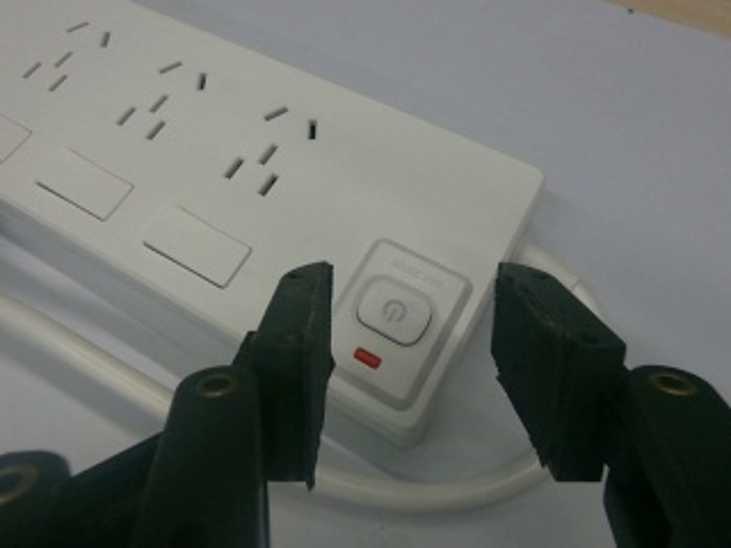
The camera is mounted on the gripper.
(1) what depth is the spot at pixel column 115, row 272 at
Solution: 14.1 cm.
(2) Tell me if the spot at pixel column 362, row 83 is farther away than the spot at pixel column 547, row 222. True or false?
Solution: True.
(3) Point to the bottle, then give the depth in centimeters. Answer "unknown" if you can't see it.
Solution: unknown
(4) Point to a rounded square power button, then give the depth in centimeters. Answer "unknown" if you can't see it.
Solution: column 400, row 309, 12.6 cm
